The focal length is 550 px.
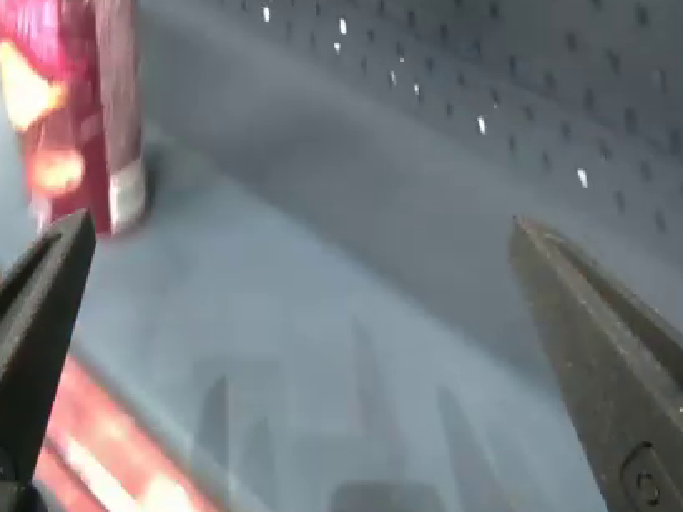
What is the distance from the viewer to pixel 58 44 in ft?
0.68

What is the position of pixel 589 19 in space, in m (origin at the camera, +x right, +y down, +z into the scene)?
(0.146, -0.142, 0.347)

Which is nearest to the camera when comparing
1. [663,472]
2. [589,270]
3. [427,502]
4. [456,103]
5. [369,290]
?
[663,472]

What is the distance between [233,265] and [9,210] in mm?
130

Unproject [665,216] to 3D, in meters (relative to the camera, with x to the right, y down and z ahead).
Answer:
(0.205, -0.025, 0.381)

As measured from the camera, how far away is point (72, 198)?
0.848ft

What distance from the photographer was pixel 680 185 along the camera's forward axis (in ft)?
1.22

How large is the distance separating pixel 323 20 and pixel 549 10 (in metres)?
0.16

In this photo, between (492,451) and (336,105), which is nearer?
(492,451)

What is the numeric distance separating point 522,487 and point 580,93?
251 millimetres

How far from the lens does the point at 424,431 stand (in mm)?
265

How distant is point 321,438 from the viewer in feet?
0.82

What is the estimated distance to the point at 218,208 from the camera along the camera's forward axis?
328 millimetres

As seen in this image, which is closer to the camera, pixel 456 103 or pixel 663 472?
pixel 663 472

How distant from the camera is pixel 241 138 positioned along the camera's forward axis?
14.77 inches

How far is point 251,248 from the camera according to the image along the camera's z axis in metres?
0.31

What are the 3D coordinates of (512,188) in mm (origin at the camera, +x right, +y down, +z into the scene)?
(117, -47, 400)

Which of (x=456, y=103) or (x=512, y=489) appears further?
(x=456, y=103)

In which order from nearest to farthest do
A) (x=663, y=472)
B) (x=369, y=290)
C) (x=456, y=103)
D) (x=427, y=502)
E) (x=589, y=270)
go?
(x=663, y=472) → (x=589, y=270) → (x=427, y=502) → (x=369, y=290) → (x=456, y=103)

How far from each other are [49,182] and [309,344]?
0.507 ft

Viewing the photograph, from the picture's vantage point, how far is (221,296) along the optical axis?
0.29m

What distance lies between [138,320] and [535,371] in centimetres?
20.8

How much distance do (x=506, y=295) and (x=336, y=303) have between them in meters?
0.10
